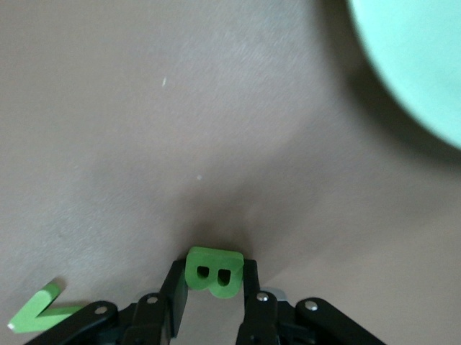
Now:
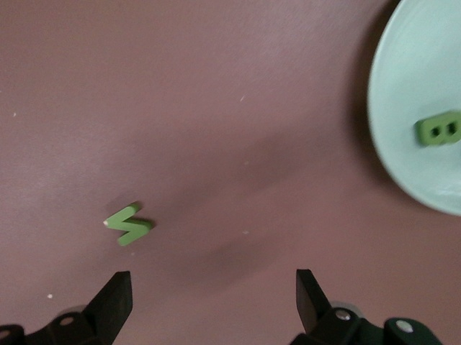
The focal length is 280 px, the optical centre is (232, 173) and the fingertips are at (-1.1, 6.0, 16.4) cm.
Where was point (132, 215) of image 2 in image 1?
[50, 302]
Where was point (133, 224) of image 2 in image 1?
[54, 317]
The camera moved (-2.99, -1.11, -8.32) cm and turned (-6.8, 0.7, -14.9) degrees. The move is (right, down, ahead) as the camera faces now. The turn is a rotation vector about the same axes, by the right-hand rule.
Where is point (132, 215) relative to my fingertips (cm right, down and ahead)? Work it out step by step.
Same point in image 1: (50, 302)
Lens distortion: small
Without the rotation = (50, 302) rotated by (6.8, -0.7, 14.9) degrees = (30, 216)
Disparity in x = 30 - 132 = -102 px
Pixels from centre = 30 - 232 = -202 px
Depth = (focal length * move right - pixels from centre * move ahead) / disparity = (280 * (-2.99) - (-202) * (-8.32)) / (-102) = (-837.2 - 1680.64) / (-102) = -2517.84 / (-102) = 24.7 cm
Right of the camera = (x - centre x) * depth / focal length = (132 - 232) * 24.7 / 280 = -8.8 cm
Down from the camera = (y - centre y) * depth / focal length = (215 - 173) * 24.7 / 280 = 3.7 cm
Offset = (right, down, depth) - fingertips = (-8.8, 3.7, 24.7) - (-1.1, 6.0, 16.4) = (-7.7, -2.3, 8.3) cm
Between the fingers? no
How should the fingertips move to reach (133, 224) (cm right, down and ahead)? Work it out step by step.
Same point in image 1: (54, 317)
Lens distortion: small
Without the rotation = (54, 317) rotated by (6.8, -0.7, 14.9) degrees = (31, 230)
Disparity in x = 31 - 133 = -102 px
Pixels from centre = 31 - 232 = -201 px
Depth = (focal length * move right - pixels from centre * move ahead) / disparity = (280 * (-2.99) - (-201) * (-8.32)) / (-102) = (-837.2 - 1672.32) / (-102) = -2509.52 / (-102) = 24.6 cm
Right of the camera = (x - centre x) * depth / focal length = (133 - 232) * 24.6 / 280 = -8.7 cm
Down from the camera = (y - centre y) * depth / focal length = (224 - 173) * 24.6 / 280 = 4.5 cm
Offset = (right, down, depth) - fingertips = (-8.7, 4.5, 24.6) - (-1.1, 6.0, 16.4) = (-7.6, -1.5, 8.2) cm
Between the fingers? no
